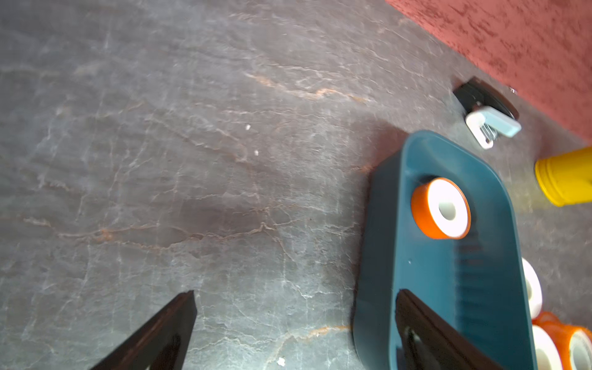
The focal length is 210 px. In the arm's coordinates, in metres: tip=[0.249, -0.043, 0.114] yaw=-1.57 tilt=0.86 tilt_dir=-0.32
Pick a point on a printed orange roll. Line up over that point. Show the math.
Printed orange roll: pixel (441, 211)
Where the gripper would land: (254, 281)
Error right in the image ≈ 0.232 m
Error up in the image ≈ 0.072 m
Image right, in the arm's axes = (cos(yaw), sin(yaw)) = (cos(-1.57), sin(-1.57)) = (0.001, -1.000)
Image up, in the arm's axes = (-sin(yaw), cos(yaw)) = (1.000, 0.001)
Move = error right · image right + error up · image up = 0.232 · (0.001, -1.000) + 0.072 · (1.000, 0.001) = (0.072, -0.232) m
New position = tip + move = (0.249, -0.043) + (0.072, -0.232) = (0.321, -0.275) m
Distance to move = √(0.072² + (-0.232)²) = 0.243 m
Lined up already (within 0.02 m)? 0.243 ≥ 0.02, so no
